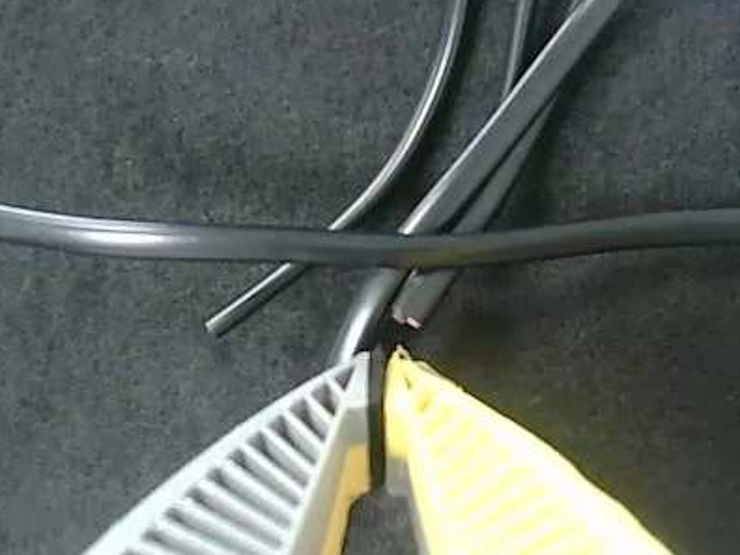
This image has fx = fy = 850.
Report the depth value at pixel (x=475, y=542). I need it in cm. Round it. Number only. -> 9
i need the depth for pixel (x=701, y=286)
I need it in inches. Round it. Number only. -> 5
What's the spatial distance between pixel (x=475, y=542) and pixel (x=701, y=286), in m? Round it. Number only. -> 0.06
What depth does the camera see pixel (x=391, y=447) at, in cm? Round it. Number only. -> 12
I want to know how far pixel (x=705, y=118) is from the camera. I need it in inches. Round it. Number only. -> 5
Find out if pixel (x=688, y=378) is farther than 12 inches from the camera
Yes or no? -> no
